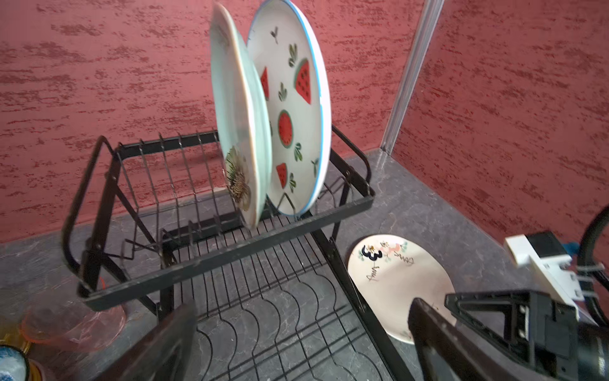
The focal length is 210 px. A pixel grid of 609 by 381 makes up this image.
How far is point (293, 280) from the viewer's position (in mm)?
412

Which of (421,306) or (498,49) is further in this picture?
(498,49)

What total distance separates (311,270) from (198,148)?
38.1 cm

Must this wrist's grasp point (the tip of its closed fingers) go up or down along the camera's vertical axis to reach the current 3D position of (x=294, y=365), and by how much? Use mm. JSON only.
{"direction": "down", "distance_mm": 194}

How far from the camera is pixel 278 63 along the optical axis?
0.222 m

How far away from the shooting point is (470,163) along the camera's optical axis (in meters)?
0.589

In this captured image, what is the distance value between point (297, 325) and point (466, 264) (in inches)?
15.22

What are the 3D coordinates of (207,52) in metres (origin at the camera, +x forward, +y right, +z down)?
(0.419, -0.184, -0.250)

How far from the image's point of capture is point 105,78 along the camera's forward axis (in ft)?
1.244

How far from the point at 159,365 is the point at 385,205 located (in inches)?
22.85

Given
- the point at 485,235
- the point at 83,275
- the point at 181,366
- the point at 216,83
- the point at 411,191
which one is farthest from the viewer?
the point at 411,191

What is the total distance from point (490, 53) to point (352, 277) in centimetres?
57.0

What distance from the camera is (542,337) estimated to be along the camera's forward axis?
0.196 meters

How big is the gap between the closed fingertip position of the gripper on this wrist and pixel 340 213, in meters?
0.139

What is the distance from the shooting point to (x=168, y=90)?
0.430m

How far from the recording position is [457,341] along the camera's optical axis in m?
0.068

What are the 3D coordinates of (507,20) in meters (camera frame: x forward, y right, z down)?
(0.457, 0.439, -0.336)

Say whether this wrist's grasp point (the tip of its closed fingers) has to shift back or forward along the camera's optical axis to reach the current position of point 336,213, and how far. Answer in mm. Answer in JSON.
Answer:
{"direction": "forward", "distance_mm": 126}

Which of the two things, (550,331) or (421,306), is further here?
(550,331)

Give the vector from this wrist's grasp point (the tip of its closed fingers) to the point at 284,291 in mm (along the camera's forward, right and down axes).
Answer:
(300, -31, 125)

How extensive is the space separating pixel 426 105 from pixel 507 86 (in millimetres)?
200

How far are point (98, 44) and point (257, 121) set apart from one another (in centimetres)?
40.8

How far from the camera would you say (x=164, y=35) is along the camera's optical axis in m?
0.378

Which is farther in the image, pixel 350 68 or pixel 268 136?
pixel 350 68

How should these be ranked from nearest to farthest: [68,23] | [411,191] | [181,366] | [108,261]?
[181,366]
[108,261]
[68,23]
[411,191]

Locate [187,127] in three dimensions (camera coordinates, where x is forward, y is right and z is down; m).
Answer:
(0.486, -0.261, -0.132)

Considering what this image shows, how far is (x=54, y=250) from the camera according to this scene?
441mm
